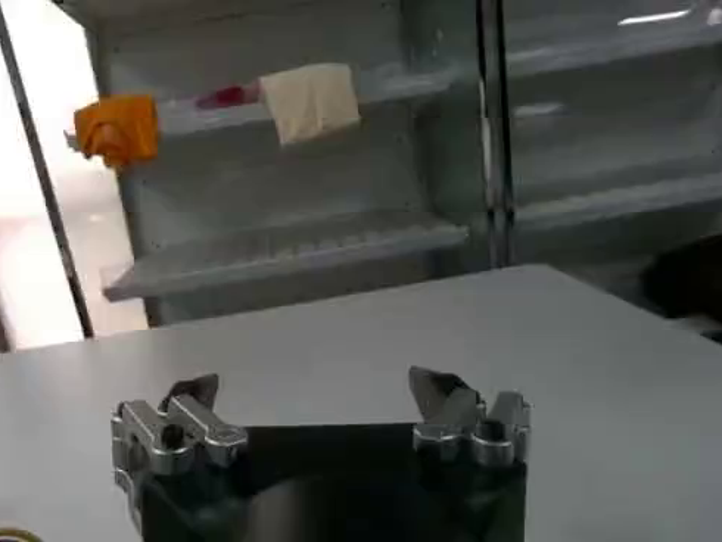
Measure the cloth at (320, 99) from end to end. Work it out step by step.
Actual size ≈ 19.4 cm
Opposite edges: (270, 111), (353, 92)
Size in pixels = sqrt((353 - 270)^2 + (111 - 92)^2) = 85 px
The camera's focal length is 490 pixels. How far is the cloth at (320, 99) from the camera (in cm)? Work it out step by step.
Depth = focal length * actual size / size in pixels = 490 * 19.4 / 85 = 111.8 cm
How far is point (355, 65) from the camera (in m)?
1.466
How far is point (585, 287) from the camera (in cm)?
55.2
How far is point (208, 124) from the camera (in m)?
1.135
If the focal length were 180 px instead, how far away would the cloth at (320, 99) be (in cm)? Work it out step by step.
Depth = focal length * actual size / size in pixels = 180 * 19.4 / 85 = 41.1 cm
